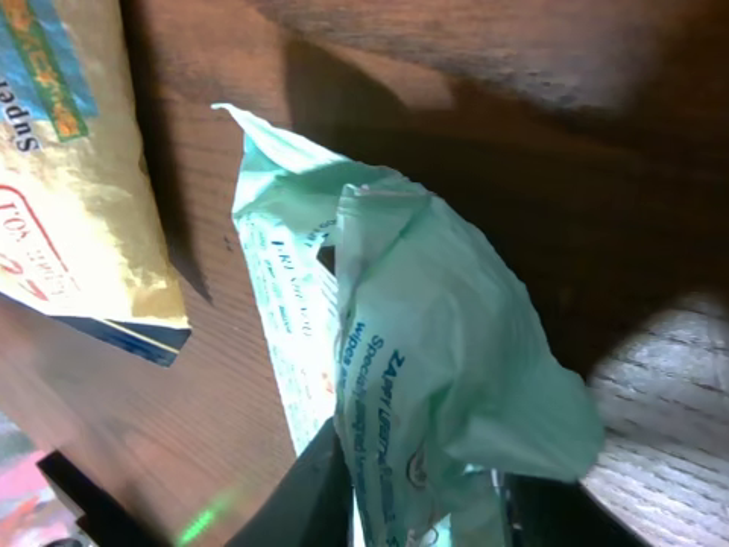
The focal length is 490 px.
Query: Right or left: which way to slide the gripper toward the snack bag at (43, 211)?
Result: Left, no doubt.
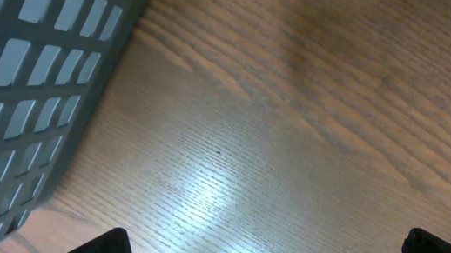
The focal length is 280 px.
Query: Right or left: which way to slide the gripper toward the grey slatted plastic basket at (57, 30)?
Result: Left, no doubt.
